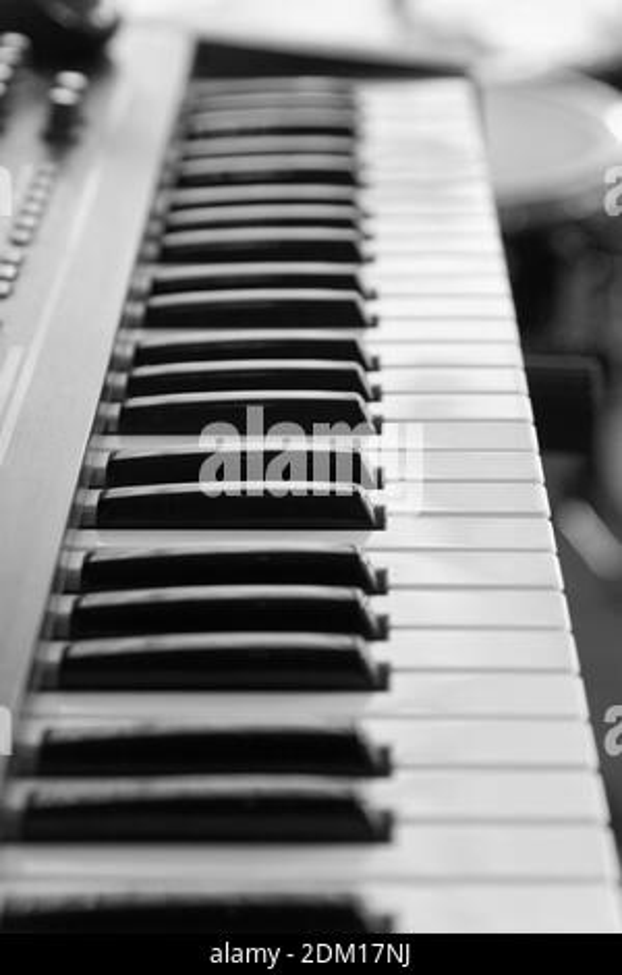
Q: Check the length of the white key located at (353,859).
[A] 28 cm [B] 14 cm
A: B
